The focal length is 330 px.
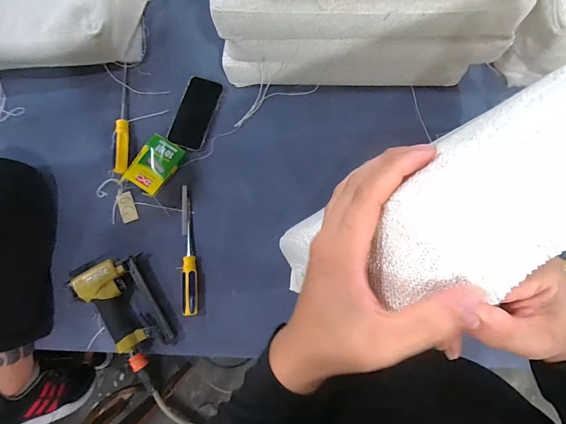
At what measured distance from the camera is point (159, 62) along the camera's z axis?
2.534 feet

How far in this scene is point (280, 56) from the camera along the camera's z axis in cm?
63.3

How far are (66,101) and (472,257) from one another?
0.808 meters

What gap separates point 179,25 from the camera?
76.6 centimetres

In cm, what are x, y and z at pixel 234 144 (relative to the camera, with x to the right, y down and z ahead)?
(-10.2, -14.3, 70.9)

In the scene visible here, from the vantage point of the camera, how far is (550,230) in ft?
0.627

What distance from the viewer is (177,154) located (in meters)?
0.688

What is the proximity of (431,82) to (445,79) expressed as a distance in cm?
3.2

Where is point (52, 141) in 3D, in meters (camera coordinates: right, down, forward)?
(-0.479, -0.148, 0.694)

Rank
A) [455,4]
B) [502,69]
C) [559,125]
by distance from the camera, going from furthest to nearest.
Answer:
[502,69], [455,4], [559,125]

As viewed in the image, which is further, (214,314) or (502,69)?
(502,69)

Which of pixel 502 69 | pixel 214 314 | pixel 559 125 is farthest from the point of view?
pixel 502 69

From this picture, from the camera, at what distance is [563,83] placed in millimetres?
192

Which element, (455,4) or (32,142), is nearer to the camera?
(455,4)

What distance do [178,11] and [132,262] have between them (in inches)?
22.38

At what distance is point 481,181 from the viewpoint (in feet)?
0.623

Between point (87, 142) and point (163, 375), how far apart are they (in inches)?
45.17

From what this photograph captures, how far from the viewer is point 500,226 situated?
0.629ft

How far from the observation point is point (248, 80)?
0.715 m

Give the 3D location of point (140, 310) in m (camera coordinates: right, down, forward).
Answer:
(-0.278, 0.192, 0.653)

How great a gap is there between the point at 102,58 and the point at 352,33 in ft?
1.638

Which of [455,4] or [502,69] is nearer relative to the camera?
[455,4]

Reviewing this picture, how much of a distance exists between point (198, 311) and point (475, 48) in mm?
703
